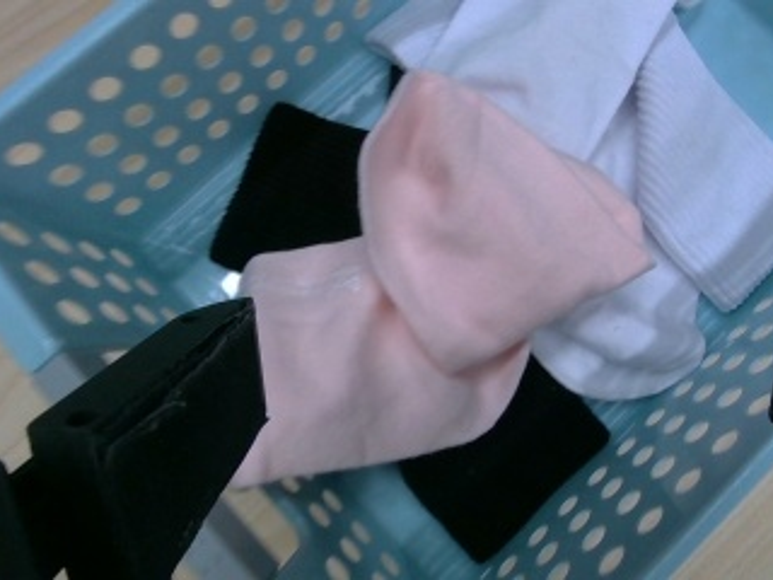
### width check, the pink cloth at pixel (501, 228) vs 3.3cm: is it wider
yep

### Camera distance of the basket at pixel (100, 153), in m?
The basket at pixel (100, 153) sits about 0.170m away.

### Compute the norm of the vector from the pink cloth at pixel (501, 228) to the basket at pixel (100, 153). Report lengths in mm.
roughly 134mm

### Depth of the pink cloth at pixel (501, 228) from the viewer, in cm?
Somewhere near 16.6cm.

